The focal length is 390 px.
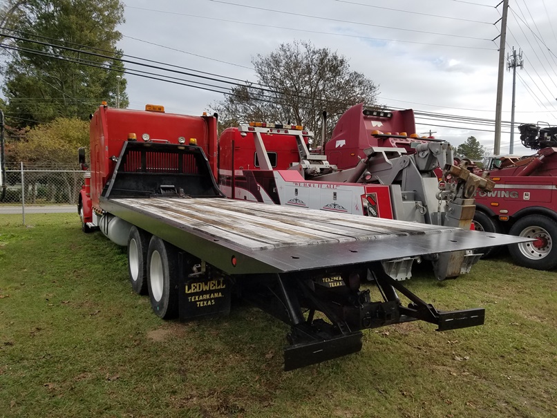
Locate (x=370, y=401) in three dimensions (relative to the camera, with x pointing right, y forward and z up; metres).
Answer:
(0.67, 2.84, -1.41)

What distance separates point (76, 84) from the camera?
30.9m

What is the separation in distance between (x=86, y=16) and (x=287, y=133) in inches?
1177

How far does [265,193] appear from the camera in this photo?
309 inches

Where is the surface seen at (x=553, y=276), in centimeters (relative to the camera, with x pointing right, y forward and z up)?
(464, 654, -114)

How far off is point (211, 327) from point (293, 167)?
16.6ft

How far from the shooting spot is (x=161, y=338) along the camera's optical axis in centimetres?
383

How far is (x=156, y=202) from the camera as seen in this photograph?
586cm

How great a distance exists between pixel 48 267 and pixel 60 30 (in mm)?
30629

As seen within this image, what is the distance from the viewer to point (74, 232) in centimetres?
1029

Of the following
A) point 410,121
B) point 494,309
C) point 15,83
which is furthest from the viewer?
point 15,83

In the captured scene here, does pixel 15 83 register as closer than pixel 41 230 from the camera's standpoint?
No

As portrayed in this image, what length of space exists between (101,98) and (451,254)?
33822mm

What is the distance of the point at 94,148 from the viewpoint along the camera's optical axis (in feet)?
26.2

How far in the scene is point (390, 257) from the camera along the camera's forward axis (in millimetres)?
2311

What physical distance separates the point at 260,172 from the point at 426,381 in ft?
18.0

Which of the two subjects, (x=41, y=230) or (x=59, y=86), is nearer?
(x=41, y=230)

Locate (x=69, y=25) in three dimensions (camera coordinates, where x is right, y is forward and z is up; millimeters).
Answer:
(-16141, 29891, 14194)

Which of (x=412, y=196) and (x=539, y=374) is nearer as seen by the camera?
(x=539, y=374)

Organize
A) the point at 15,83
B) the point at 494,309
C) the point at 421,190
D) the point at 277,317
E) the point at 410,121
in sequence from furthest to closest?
the point at 15,83 → the point at 410,121 → the point at 421,190 → the point at 494,309 → the point at 277,317

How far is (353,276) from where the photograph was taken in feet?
10.0

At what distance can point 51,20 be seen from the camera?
1177 inches

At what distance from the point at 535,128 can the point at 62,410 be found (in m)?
12.5
